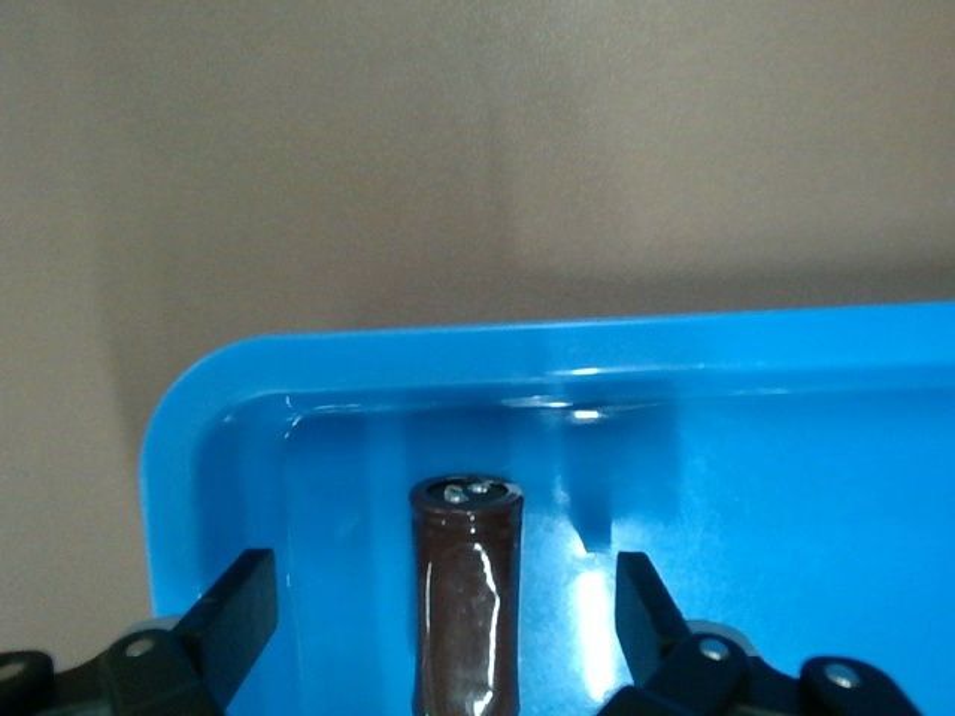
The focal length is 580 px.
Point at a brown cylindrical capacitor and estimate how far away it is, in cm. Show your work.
Pixel: (466, 528)
Edges: (418, 595), (517, 595)
Apparent size = 517 - 418 = 99 px
Actual size ~ 2.5 cm
Depth = focal length * actual size / apparent size = 580 * 2.5 / 99 = 14.6 cm
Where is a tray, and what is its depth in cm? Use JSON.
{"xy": [764, 451], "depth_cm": 16.2}
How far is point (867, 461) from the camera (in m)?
0.162
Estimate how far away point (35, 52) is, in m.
0.157
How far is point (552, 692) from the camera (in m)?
0.172
